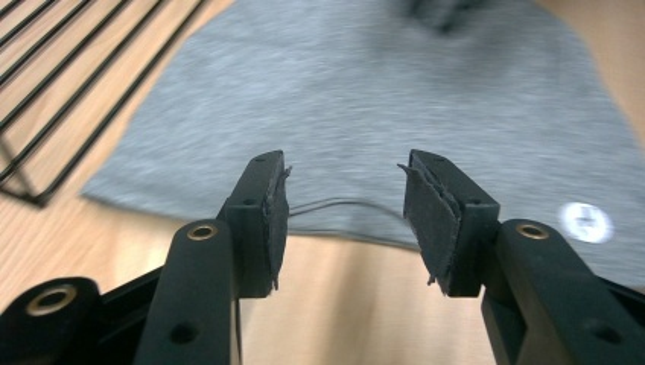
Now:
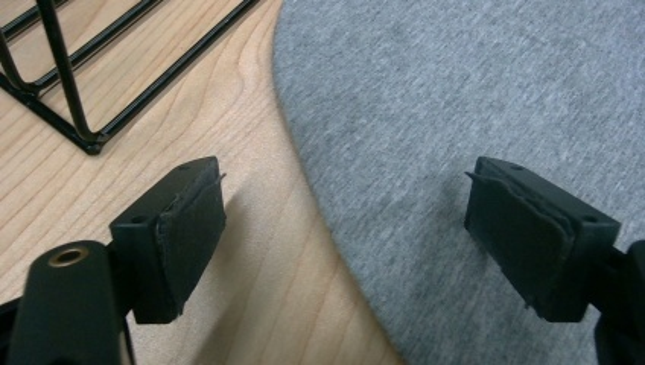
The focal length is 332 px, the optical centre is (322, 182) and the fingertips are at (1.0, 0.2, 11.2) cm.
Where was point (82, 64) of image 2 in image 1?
[28, 158]
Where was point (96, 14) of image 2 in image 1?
[32, 126]
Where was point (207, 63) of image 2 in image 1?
[107, 137]
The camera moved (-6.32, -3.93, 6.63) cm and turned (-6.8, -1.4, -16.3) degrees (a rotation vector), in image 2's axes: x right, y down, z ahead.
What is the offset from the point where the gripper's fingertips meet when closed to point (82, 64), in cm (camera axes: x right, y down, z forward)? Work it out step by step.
In image 1: (28, 158)
Lens distortion: small
Corrected for the turn = (28, 158) rotated by (6.8, 1.4, 16.3) degrees = (58, 37)
Parallax in y = 37 - 64 = -27 px
Pixels from centre = 37 - 182 = -145 px
Depth = (focal length · move down - pixels from centre · move ahead) / parallax = (332 · (-3.93) - (-145) · 6.63) / (-27) = (-1304.76 - (-961.35)) / (-27) = -343.41 / (-27) = 12.7 cm
Right of the camera ≈ -9.3 cm
Down from the camera ≈ -4.6 cm
From the fingertips = (right, down, depth) - fingertips = (-9.3, -4.6, 12.7) - (1.0, 0.2, 11.2) = (-10.3, -4.8, 1.5) cm
Between the fingers? no
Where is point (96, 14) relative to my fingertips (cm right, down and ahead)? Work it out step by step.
In image 1: (32, 126)
Lens distortion: small
Corrected for the turn = (32, 126) rotated by (6.8, 1.4, 16.3) degrees = (67, 6)
Parallax in x = 67 - 96 = -29 px
Pixels from centre = 67 - 322 = -255 px
Depth = (focal length · move right - pixels from centre · move ahead) / parallax = (332 · (-6.32) - (-255) · 6.63) / (-29) = (-2098.24 - (-1690.65)) / (-29) = -407.59 / (-29) = 14.1 cm
Right of the camera ≈ -9.7 cm
Down from the camera ≈ -7.3 cm
From the fingertips = (right, down, depth) - fingertips = (-9.7, -7.3, 14.1) - (1.0, 0.2, 11.2) = (-10.7, -7.5, 2.9) cm
Between the fingers? no
